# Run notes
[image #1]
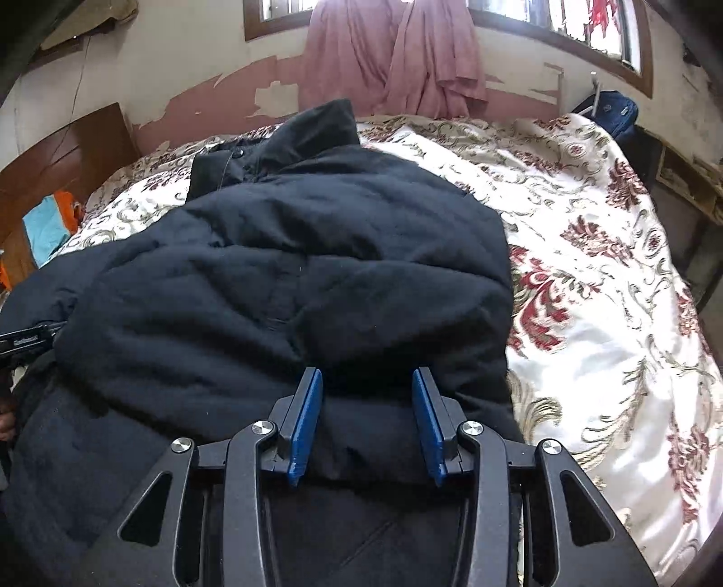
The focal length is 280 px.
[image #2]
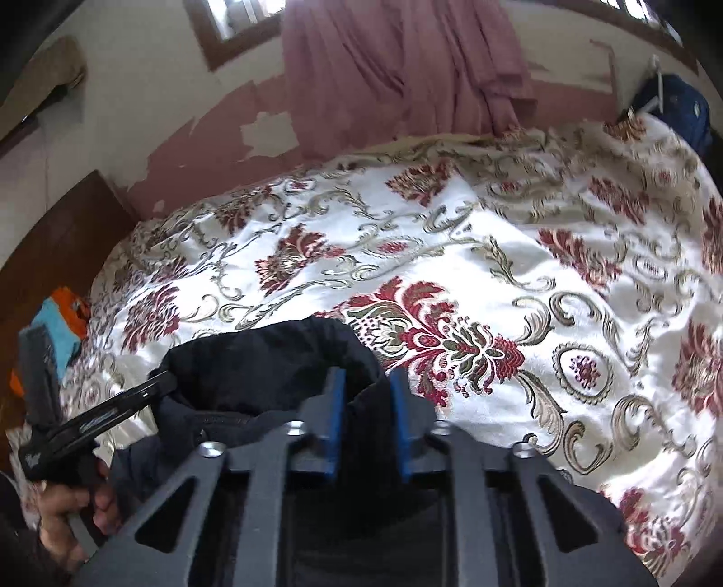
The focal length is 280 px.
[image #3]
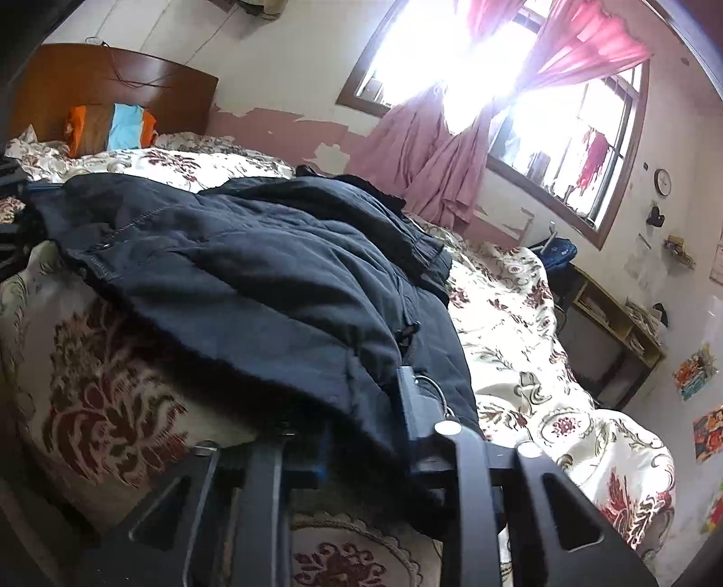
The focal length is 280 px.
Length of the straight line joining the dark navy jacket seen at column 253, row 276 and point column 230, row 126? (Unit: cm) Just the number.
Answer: 187.1
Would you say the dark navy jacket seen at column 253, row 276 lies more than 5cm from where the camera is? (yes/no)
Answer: yes
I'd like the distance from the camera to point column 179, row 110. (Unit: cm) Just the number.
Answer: 102.2
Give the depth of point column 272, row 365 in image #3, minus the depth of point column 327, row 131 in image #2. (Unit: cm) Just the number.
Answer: -58.7
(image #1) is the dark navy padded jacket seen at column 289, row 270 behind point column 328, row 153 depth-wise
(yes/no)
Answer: no
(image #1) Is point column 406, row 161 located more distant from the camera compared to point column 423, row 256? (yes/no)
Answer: yes
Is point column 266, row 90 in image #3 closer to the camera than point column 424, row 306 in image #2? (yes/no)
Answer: no
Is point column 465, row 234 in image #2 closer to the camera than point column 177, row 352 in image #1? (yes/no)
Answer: no
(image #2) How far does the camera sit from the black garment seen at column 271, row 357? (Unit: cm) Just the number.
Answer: 19.0
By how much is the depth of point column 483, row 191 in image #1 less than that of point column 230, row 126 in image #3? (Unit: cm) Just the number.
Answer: 98.7
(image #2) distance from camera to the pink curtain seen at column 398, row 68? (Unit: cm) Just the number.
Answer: 49.9
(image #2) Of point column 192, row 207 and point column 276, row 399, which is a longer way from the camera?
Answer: point column 192, row 207
